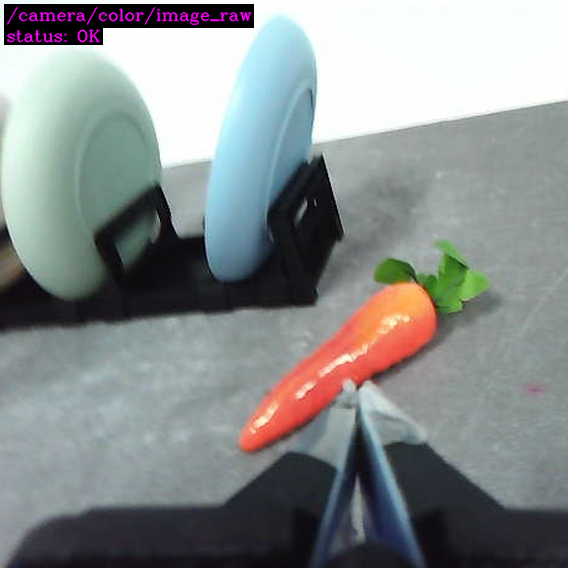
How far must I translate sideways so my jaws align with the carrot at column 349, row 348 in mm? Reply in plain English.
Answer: Probably 5 mm left.
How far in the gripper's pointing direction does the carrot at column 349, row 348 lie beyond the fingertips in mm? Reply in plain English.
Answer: About 172 mm along the axis.
